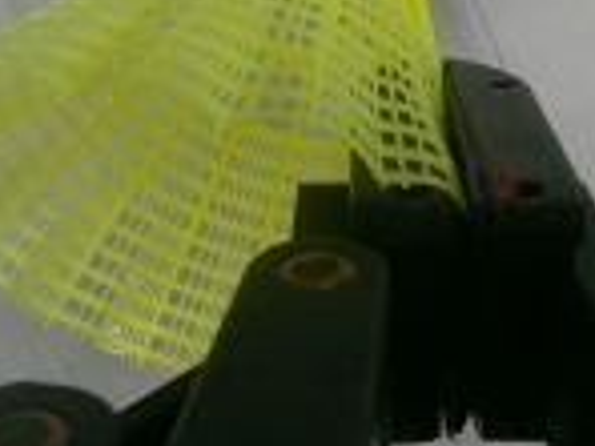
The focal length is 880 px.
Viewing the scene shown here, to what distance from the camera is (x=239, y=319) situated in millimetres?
74

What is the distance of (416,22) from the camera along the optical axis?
108mm

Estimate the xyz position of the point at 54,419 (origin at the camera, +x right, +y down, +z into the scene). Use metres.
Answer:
(-0.017, 0.014, 0.065)

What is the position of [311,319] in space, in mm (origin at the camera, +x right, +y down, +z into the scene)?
(1, 8, 74)

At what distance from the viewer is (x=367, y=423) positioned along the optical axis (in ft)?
0.203

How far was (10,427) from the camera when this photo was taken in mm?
65

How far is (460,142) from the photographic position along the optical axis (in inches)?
3.85

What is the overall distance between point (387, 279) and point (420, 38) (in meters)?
0.041

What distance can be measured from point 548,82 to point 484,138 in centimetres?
6.2

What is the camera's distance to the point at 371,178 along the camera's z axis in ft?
0.304

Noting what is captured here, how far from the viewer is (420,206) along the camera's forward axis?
0.089 m

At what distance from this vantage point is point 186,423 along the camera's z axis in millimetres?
62

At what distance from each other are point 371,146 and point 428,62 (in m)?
0.019

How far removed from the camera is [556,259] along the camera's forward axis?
8.3 centimetres

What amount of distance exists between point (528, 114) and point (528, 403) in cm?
3.4

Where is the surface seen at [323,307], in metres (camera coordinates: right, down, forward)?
(0.002, 0.007, 0.076)
